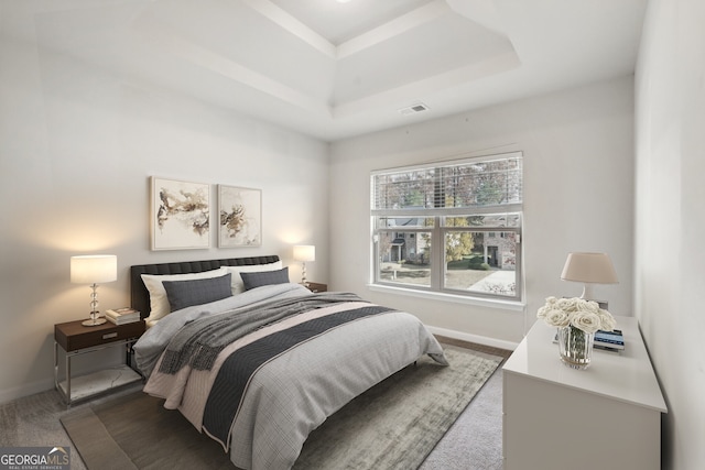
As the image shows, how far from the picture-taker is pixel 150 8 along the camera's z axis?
247 centimetres

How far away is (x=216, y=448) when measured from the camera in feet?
6.34

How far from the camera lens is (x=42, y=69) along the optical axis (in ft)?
8.49

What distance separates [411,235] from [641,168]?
2479mm

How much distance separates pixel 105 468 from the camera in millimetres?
1775

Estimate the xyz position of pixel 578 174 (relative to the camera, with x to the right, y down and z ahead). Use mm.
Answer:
(2185, -585, 3139)

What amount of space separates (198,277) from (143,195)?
96 cm

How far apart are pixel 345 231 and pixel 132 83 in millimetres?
3049

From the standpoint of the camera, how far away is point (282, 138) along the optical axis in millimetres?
4418

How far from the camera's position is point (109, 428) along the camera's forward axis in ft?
6.97

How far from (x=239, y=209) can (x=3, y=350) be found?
2263mm

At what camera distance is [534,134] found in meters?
3.38

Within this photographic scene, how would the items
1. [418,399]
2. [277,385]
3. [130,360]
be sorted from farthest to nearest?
[130,360] → [418,399] → [277,385]

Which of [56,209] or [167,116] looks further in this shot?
[167,116]

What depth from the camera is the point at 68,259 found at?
2.72m

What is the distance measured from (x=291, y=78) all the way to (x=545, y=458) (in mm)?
3660

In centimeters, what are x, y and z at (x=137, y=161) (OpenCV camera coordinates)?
(-206, -71, 311)

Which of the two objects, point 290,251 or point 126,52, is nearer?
point 126,52

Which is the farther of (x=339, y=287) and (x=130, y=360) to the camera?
(x=339, y=287)

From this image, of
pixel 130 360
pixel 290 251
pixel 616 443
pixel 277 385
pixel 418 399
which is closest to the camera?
pixel 616 443

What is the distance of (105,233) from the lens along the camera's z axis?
291 cm

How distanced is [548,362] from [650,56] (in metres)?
1.87

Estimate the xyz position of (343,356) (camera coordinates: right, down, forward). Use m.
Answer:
(-0.06, 0.80, 2.14)
